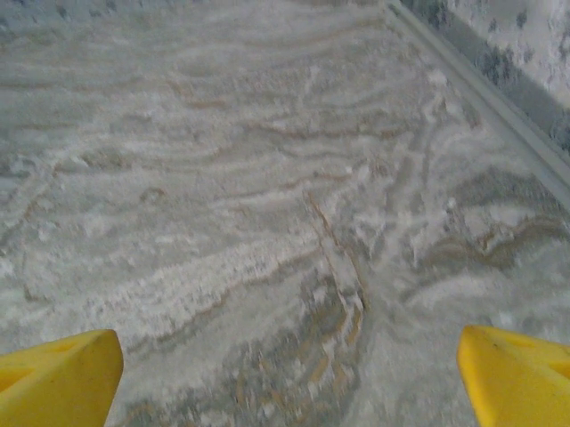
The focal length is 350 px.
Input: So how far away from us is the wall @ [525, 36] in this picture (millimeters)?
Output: around 303 millimeters
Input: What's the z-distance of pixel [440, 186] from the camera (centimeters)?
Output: around 21.1 centimeters
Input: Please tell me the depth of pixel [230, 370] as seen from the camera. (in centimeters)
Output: around 15.4 centimeters
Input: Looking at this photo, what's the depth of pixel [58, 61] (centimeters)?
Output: around 31.4 centimeters
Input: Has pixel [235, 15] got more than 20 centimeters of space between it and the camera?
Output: yes
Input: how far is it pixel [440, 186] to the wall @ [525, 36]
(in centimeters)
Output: around 20.3 centimeters
